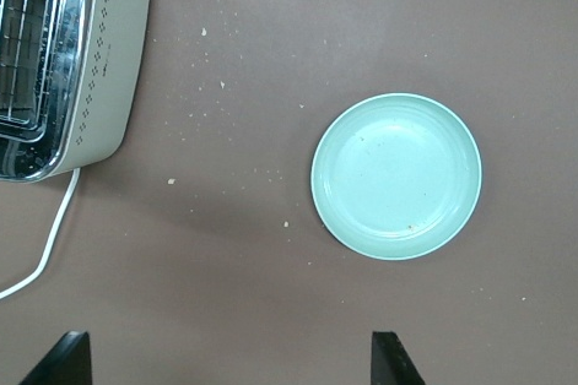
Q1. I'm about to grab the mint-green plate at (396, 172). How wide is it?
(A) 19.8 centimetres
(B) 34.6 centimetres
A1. (A)

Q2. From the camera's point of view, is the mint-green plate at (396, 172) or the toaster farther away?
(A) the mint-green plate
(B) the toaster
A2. (A)

